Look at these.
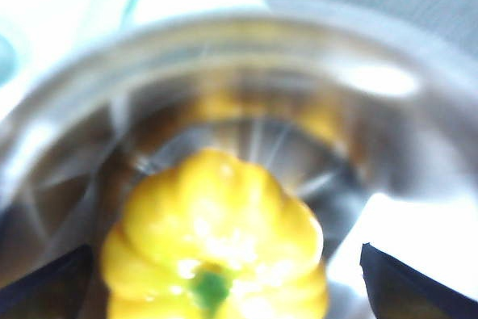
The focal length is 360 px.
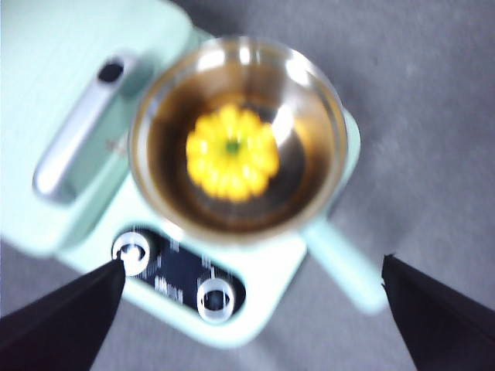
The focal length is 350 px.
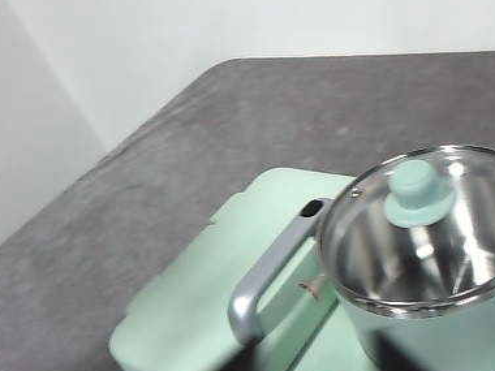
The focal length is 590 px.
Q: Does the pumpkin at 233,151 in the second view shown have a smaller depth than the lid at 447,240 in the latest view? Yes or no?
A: yes
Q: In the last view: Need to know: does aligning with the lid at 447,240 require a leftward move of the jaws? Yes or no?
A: no
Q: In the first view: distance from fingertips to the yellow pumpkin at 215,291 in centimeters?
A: 1.4 cm
